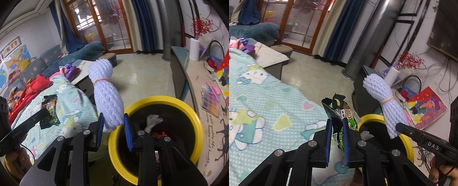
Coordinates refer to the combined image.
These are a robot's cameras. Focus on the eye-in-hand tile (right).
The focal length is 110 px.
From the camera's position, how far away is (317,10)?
5.494 ft

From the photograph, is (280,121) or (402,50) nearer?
(280,121)

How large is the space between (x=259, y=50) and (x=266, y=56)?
5.53 inches

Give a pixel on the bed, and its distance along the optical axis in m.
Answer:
[246,108], 0.150 m

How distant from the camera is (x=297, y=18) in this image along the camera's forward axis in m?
1.718

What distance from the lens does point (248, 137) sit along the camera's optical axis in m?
0.116

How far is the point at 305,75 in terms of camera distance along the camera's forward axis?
140.0cm

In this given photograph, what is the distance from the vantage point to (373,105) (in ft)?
2.636

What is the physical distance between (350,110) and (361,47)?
1662mm

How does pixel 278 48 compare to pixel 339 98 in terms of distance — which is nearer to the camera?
pixel 339 98

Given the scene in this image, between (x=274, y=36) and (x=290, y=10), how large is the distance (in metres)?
0.661

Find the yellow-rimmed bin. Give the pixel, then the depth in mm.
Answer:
(405,143), 357 mm

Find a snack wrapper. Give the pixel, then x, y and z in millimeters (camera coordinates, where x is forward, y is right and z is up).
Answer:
(342, 115), at (126, -1, -26)

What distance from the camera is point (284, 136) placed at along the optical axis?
0.153m

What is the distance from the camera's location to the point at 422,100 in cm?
72.0

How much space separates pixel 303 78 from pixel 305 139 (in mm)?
1274

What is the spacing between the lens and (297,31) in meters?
1.883

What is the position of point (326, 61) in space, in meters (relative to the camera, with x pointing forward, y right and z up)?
(2.067, -0.331, 0.629)

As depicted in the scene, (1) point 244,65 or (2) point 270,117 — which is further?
(1) point 244,65

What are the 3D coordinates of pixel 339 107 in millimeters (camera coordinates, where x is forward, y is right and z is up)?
(131, -4, -18)
